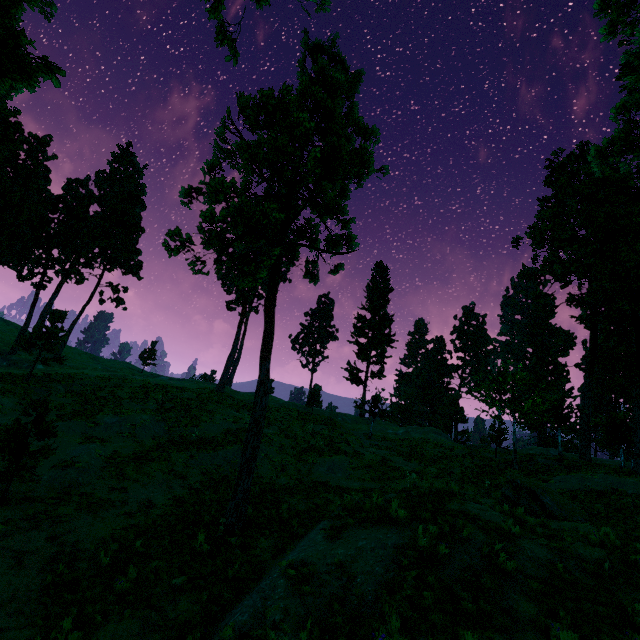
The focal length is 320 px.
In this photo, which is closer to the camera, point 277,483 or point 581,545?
point 581,545

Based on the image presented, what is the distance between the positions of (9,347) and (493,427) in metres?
64.4

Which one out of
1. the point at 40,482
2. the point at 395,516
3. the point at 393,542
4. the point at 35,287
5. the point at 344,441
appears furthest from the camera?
the point at 35,287

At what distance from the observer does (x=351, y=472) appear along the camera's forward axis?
19.8m

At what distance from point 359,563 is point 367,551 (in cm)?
38

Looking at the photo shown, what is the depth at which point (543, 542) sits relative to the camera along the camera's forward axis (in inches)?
320

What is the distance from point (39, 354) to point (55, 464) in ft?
51.0

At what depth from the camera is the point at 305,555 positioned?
298 inches

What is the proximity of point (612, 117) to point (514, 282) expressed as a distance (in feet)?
235

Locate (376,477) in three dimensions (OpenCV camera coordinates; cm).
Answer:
(341, 950, 1930)

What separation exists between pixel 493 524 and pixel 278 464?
13208mm

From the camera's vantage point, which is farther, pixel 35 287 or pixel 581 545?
pixel 35 287

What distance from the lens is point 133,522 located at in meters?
11.2

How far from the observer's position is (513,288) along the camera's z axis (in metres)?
75.0

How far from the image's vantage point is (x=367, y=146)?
48.9 ft

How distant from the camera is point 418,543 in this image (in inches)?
266

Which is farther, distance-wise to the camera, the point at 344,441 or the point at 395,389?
the point at 395,389

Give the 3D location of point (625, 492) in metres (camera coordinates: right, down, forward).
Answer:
(16.35, 9.23, 17.12)

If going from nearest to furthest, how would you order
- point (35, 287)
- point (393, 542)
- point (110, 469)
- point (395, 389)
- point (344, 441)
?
point (393, 542) → point (110, 469) → point (344, 441) → point (35, 287) → point (395, 389)

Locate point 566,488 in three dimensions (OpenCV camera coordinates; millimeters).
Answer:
(14215, 9717, 18453)

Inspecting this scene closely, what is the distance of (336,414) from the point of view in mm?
42656

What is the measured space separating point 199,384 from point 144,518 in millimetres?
30612

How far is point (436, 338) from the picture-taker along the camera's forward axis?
211 ft
